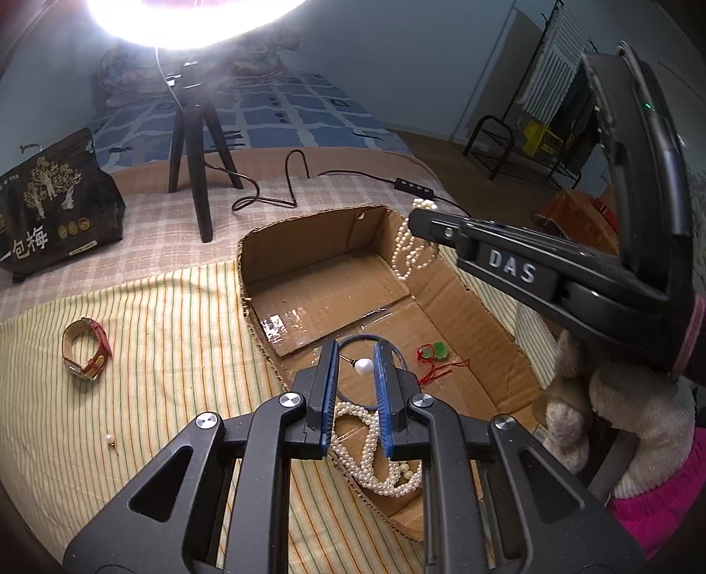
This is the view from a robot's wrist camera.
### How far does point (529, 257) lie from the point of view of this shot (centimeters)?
6.9 cm

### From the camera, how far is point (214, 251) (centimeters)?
27.2 cm

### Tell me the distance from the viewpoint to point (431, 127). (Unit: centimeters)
174.5 cm

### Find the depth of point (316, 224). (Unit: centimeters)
25.1 cm

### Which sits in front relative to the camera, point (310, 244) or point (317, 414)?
point (317, 414)

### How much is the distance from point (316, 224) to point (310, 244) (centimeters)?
2.2 cm

